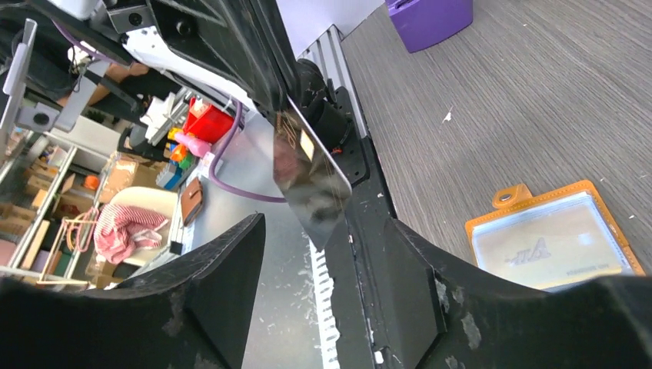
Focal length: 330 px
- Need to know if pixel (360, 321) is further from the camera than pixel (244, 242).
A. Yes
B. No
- A
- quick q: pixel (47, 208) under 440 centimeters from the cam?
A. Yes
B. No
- A
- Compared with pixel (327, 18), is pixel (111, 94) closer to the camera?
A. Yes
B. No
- B
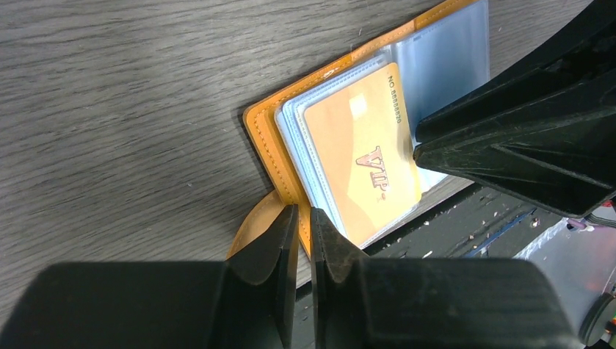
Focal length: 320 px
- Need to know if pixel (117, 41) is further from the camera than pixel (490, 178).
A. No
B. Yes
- A
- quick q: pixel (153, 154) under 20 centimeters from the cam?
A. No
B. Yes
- B
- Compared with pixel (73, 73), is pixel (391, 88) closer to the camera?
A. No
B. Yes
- A
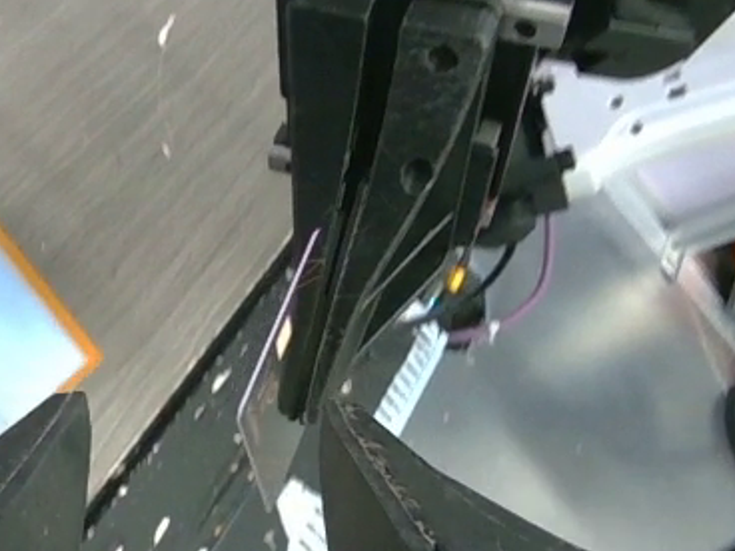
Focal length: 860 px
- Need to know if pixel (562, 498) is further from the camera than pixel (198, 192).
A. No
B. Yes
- B
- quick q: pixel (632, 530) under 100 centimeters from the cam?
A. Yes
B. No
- A
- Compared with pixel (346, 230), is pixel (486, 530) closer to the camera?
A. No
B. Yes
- B
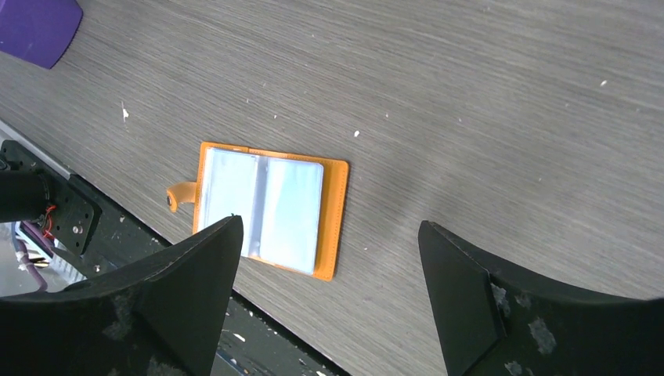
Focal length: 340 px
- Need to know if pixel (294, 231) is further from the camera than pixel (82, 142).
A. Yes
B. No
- B
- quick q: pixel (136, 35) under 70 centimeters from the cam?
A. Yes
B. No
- A
